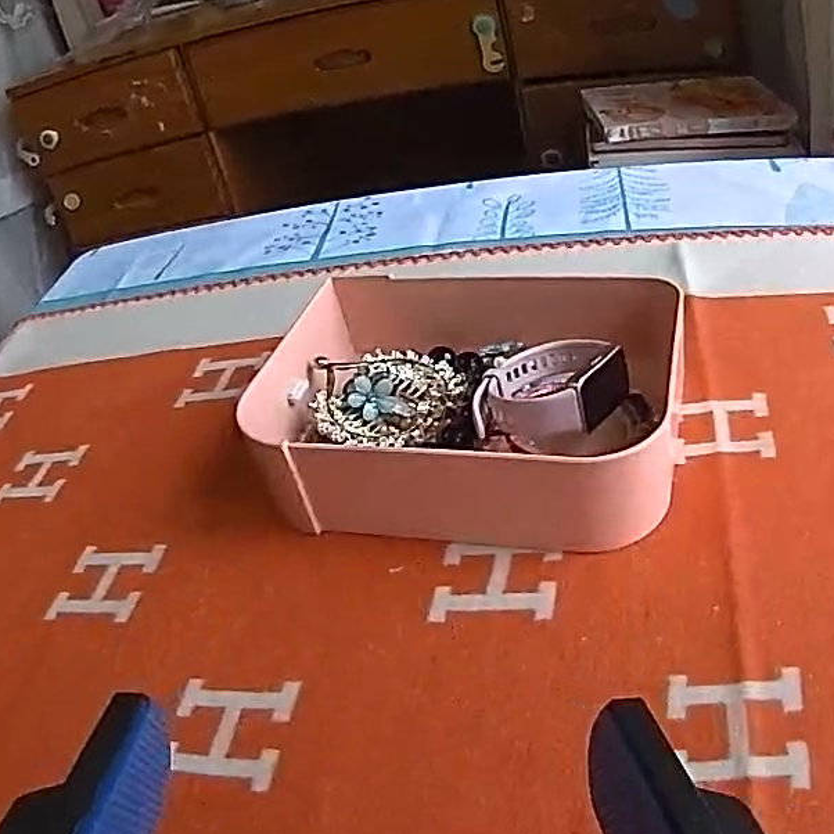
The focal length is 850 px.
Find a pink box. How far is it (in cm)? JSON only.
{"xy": [452, 496], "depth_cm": 31.9}
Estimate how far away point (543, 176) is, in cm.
58.7
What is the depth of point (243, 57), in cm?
117.5
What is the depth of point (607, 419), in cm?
34.4
